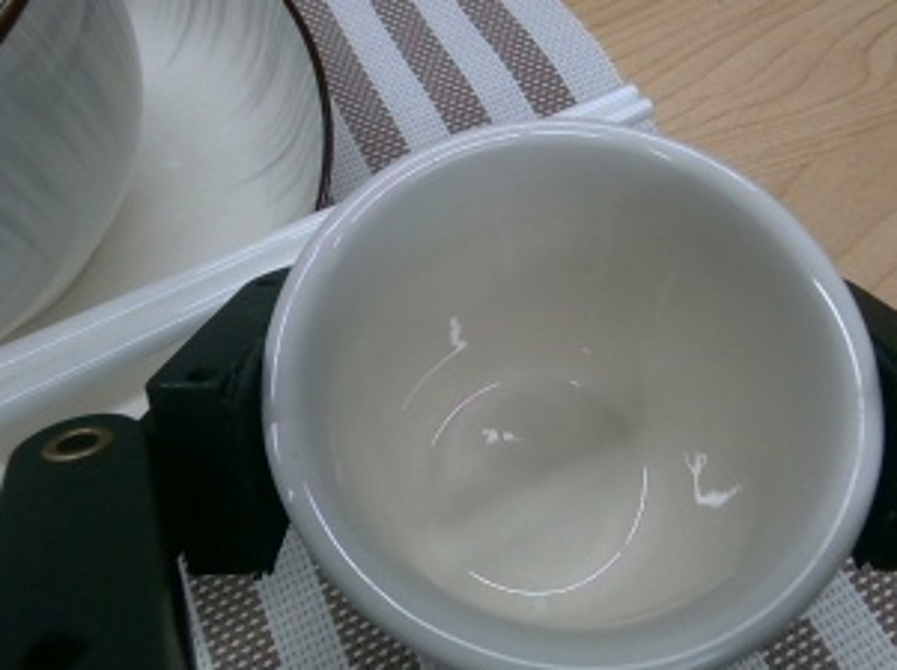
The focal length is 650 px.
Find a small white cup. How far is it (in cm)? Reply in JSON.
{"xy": [573, 388], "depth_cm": 11.9}
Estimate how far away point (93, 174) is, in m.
0.103
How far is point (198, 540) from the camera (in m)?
0.079
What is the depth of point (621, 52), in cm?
18.0
